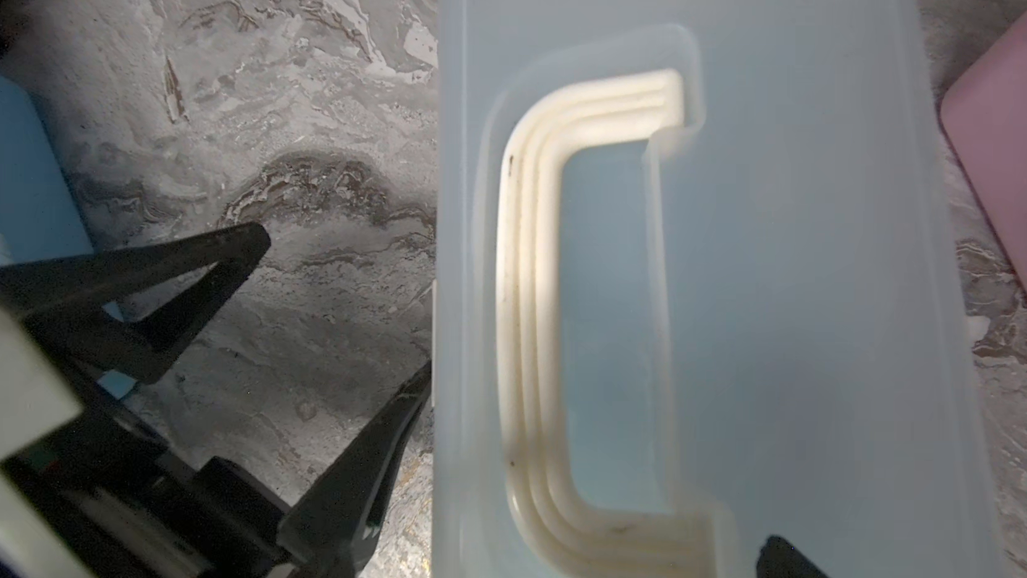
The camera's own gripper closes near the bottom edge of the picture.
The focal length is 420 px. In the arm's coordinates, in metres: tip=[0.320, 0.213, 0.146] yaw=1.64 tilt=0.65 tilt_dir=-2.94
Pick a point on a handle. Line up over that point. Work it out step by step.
Handle: at (596, 106)
Going straight down, the gripper lands at: (589, 477)
Gap right in the picture ≈ 0.007 m
Gap up in the picture ≈ 0.118 m
Picture right, in the arm's axes = (cos(yaw), sin(yaw)) = (cos(1.64), sin(1.64)) = (-0.069, 0.998)
Picture up, in the arm's axes = (-sin(yaw), cos(yaw)) = (-0.998, -0.069)
Move = gap right · picture right + gap up · picture up = 0.007 · (-0.069, 0.998) + 0.118 · (-0.998, -0.069) = (-0.118, -0.001) m
Goal = tip + move = (0.320, 0.213) + (-0.118, -0.001) = (0.202, 0.212) m
Distance to move = √((-0.118)² + (-0.001)²) = 0.118 m
Lined up before the move (within 0.02 m)? 0.118 ≥ 0.02, so no
